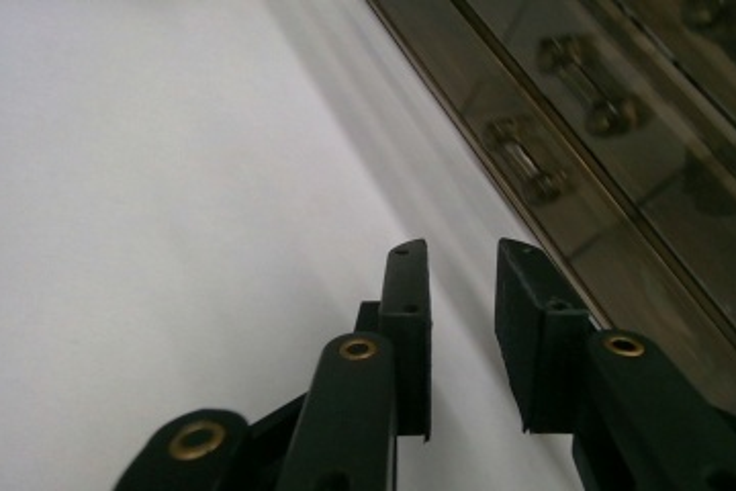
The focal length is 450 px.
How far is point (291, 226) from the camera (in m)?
0.132
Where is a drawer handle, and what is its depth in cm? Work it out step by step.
Pixel: (567, 54)
Endpoints: (550, 40), (624, 130)
Apparent size = √((624 − 550)² + (130 − 40)²) = 117 px
Physical size ≈ 3.3 cm
Depth = focal length × physical size / apparent size = 450 × 3.3 / 117 = 12.7 cm
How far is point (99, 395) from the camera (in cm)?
9.5
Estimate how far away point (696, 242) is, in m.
0.121
